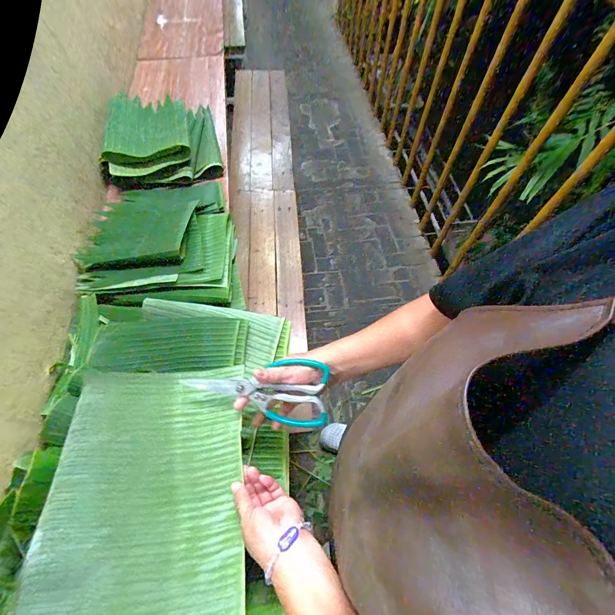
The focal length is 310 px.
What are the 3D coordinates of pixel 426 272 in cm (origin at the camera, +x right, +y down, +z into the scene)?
(60.9, -17.7, 160.3)

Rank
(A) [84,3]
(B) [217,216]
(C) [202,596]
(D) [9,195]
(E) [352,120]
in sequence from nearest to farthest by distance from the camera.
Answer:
(C) [202,596], (D) [9,195], (B) [217,216], (A) [84,3], (E) [352,120]

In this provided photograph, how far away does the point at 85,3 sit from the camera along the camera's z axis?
783 mm

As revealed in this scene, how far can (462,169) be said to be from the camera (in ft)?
4.69

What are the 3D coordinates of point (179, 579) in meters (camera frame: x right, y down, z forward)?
(-0.162, 0.344, 0.396)

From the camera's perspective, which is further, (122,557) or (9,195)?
(9,195)

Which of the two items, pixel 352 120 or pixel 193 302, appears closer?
pixel 193 302

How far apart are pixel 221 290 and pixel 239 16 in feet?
7.65

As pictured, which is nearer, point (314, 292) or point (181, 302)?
point (181, 302)

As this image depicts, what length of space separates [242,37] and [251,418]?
2089 millimetres

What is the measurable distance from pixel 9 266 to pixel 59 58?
1.637 ft

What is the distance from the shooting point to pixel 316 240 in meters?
1.64

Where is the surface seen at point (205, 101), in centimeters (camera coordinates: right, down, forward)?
(-32.2, -64.9, 98.5)

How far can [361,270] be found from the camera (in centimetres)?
161.5

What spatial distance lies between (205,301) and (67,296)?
10.42 inches

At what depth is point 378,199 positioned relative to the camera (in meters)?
1.70

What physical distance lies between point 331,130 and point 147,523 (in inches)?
83.01

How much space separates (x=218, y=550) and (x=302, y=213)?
1.64m

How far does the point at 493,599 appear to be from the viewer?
150mm

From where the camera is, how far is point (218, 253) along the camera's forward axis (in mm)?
649

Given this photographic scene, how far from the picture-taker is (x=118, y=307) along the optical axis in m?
0.61

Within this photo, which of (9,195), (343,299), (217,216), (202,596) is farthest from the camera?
(343,299)

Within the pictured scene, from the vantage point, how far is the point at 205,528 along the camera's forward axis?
422 mm
